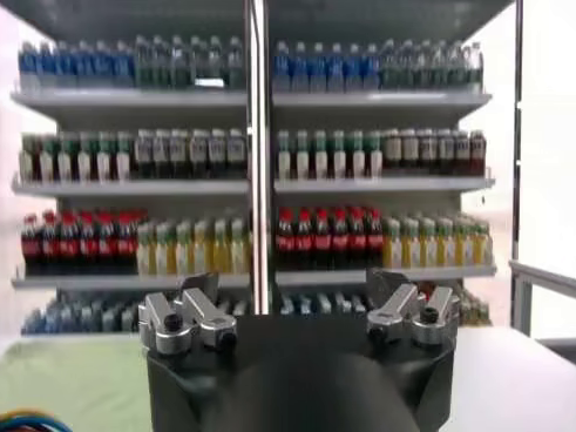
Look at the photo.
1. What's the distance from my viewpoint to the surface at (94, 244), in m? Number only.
1.433
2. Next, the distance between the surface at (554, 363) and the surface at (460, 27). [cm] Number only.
143.5
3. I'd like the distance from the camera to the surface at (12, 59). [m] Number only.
2.041
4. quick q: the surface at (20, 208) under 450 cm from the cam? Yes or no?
yes
